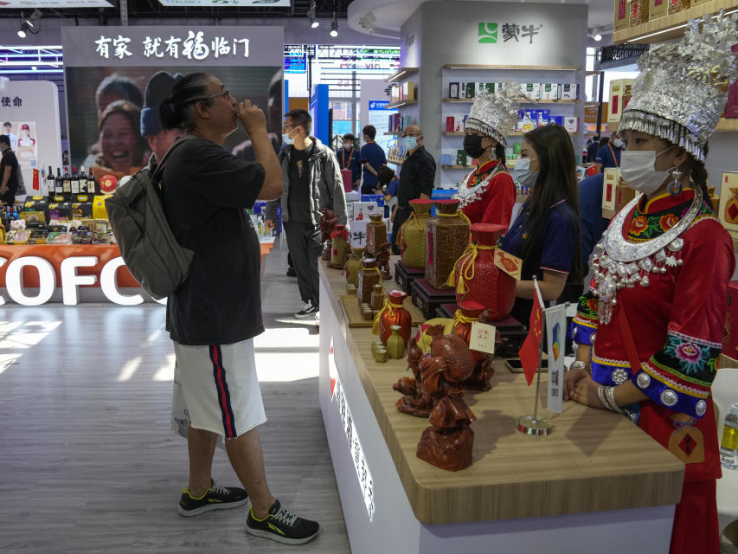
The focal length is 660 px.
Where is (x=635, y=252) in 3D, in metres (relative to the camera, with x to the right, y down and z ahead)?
(0.61, -0.06, 1.51)

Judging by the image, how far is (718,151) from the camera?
3.02 m

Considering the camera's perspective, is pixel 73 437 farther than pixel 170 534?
Yes

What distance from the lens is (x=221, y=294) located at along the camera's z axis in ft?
7.14

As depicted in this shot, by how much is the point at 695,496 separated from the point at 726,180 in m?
1.60

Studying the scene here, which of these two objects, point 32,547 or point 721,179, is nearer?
point 32,547

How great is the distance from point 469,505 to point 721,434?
4.46 feet

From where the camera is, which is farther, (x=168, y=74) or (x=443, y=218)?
(x=168, y=74)

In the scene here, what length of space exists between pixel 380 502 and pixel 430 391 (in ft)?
1.73

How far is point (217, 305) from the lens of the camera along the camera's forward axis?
2173 millimetres

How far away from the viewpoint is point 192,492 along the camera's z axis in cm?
269

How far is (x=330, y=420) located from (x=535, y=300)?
1.92 m

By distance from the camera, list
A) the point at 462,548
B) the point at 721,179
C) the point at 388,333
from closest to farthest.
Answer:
the point at 462,548 → the point at 388,333 → the point at 721,179

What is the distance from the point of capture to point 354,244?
334 cm

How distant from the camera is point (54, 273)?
601cm

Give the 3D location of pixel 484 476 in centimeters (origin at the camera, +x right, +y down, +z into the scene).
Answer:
(22, 38, 124)

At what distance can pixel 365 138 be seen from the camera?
10.2m

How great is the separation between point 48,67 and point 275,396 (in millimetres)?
22742

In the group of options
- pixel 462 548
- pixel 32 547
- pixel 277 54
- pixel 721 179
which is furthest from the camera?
pixel 277 54

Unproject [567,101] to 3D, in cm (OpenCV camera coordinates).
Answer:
(244, -214, 803)

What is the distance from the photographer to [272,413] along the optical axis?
3720mm

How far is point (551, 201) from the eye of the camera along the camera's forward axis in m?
2.37

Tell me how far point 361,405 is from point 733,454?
4.10 feet
